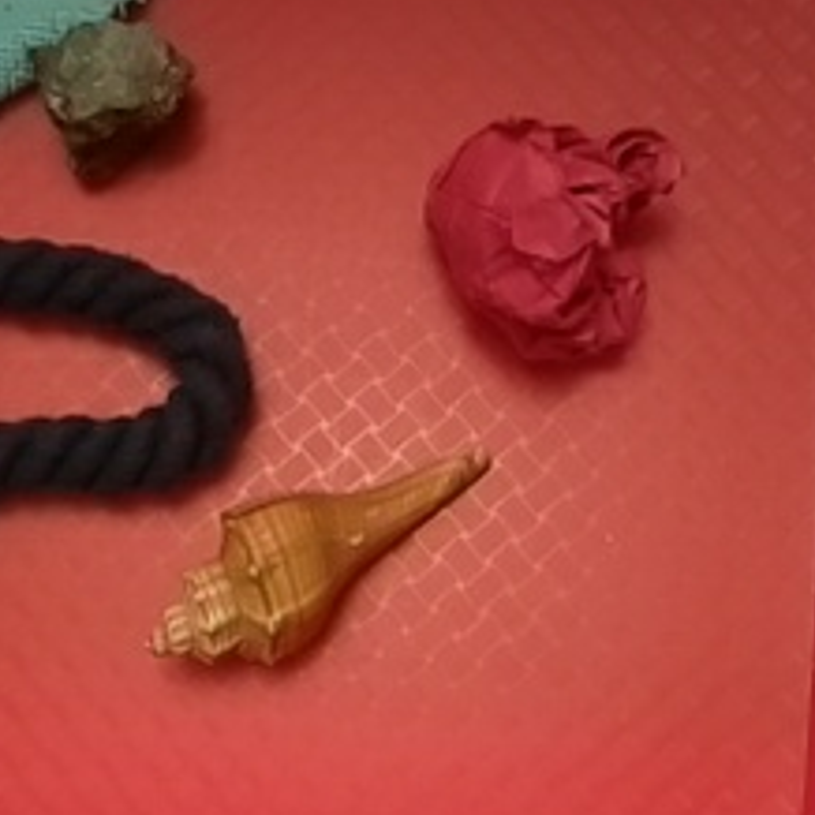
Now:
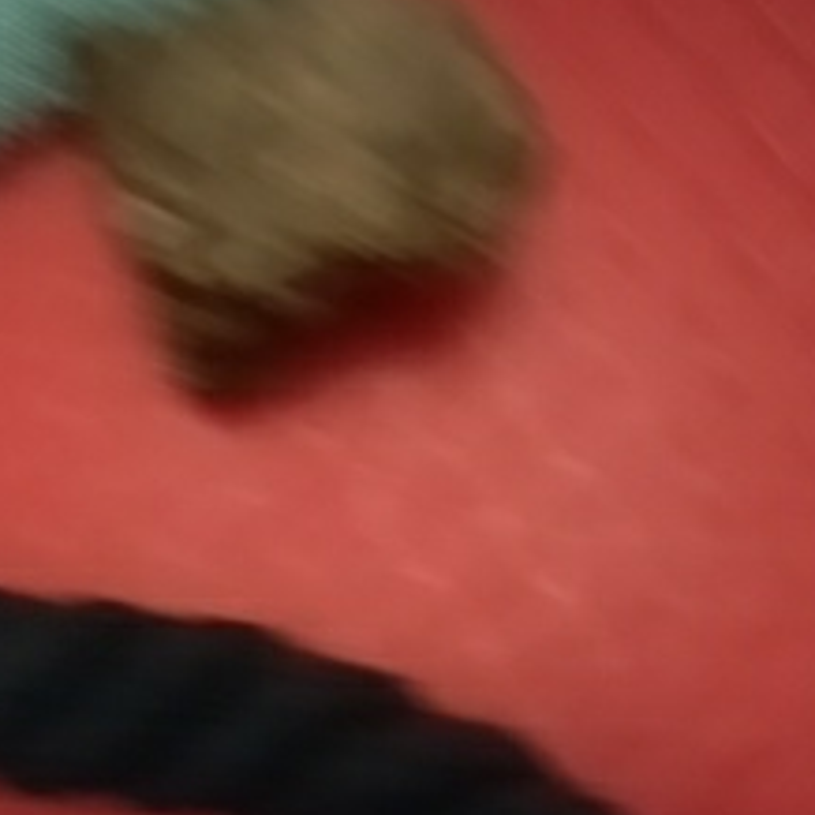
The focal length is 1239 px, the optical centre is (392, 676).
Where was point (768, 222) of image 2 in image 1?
[294, 108]
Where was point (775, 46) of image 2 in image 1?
[297, 45]
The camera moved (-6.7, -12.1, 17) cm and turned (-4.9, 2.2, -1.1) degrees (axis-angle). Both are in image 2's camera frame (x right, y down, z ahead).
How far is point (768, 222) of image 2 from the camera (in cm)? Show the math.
In image 1: (294, 108)
Lens distortion: too large to triangulate
Estimated depth ≈ 11.3 cm
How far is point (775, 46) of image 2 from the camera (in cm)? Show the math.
In image 1: (297, 45)
Lens distortion: too large to triangulate
Estimated depth ≈ 11.3 cm
